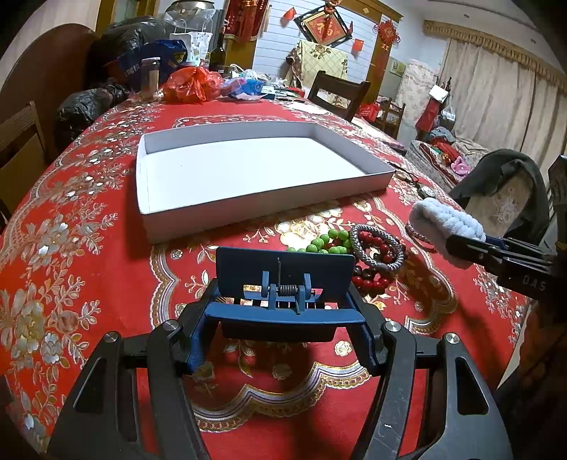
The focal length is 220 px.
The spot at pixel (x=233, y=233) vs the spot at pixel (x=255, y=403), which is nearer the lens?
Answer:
The spot at pixel (x=255, y=403)
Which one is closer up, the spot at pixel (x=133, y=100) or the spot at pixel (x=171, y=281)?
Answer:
The spot at pixel (x=171, y=281)
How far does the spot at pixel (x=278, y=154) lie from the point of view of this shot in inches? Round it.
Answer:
13 inches
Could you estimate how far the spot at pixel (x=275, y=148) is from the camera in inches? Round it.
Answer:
14 inches
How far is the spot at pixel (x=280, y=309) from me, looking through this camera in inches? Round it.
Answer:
3 inches
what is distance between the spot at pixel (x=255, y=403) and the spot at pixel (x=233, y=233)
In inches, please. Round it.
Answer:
6 inches
